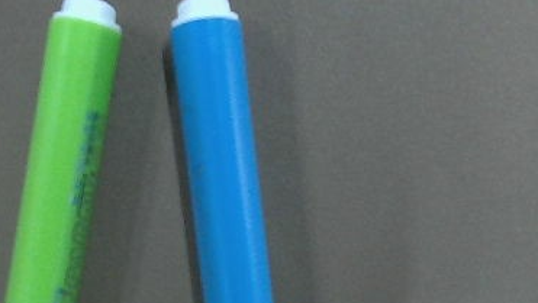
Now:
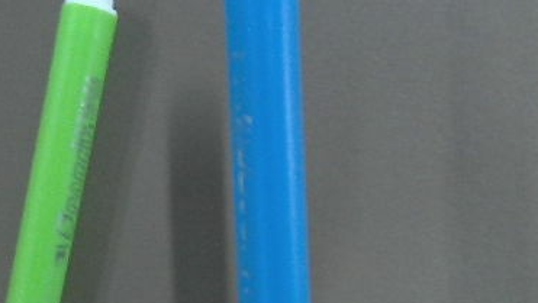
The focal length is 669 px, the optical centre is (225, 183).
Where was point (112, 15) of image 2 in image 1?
[114, 31]
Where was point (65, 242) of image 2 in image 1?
out of view
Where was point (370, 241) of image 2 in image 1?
out of view
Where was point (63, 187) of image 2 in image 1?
[59, 255]
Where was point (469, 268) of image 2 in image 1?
out of view
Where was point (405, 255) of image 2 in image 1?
out of view
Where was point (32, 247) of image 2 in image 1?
out of view
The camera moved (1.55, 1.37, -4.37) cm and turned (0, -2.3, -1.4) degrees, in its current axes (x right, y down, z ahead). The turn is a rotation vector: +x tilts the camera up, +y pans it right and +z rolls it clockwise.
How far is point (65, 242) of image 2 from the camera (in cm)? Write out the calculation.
In image 1: out of view, so can't triangulate
Estimated depth ≈ 19.5 cm
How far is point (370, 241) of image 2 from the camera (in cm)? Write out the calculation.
In image 1: out of view, so can't triangulate
Estimated depth ≈ 19.8 cm
